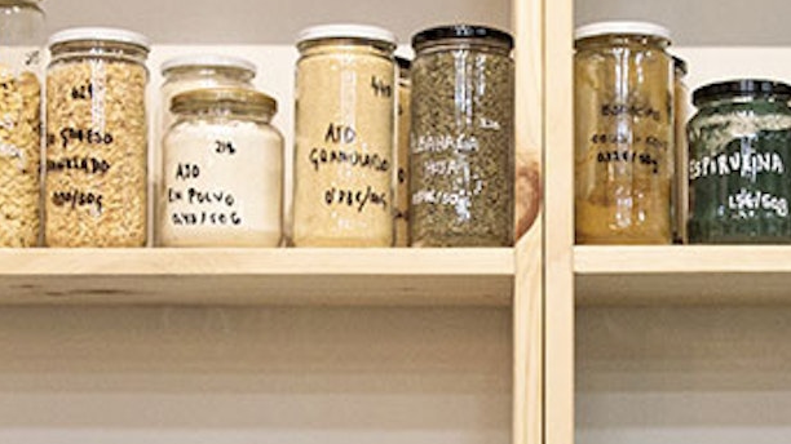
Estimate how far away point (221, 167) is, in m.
1.857
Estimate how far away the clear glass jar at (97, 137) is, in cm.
185.0
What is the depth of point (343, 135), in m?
1.870
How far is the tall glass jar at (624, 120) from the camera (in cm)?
189.1
